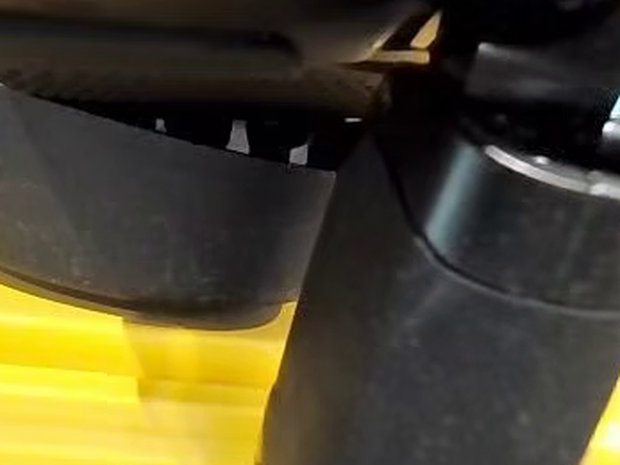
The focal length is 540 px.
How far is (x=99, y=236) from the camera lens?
95 mm

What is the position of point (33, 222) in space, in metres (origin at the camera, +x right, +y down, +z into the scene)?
(-0.051, -0.002, 0.095)

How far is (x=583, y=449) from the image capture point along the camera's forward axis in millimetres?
67

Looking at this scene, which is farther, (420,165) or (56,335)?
(56,335)

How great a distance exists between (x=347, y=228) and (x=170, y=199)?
41 mm

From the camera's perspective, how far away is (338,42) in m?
0.060

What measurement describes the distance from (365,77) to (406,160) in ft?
0.056

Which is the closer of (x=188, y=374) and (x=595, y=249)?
(x=595, y=249)

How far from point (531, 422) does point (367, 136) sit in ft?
0.122

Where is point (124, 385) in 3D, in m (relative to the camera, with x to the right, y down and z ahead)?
(-0.034, 0.028, 0.095)

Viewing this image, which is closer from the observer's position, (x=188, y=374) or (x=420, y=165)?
(x=420, y=165)

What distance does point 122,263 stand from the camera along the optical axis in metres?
0.097

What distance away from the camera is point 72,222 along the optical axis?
0.310 feet

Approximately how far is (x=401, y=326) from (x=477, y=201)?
0.052 ft

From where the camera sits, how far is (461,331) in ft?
0.200

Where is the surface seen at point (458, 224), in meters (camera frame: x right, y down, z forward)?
(0.015, -0.001, 0.058)

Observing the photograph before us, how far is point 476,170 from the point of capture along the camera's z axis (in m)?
0.057

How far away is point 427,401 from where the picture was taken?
0.064 m

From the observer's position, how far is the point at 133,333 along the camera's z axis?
9.8 cm
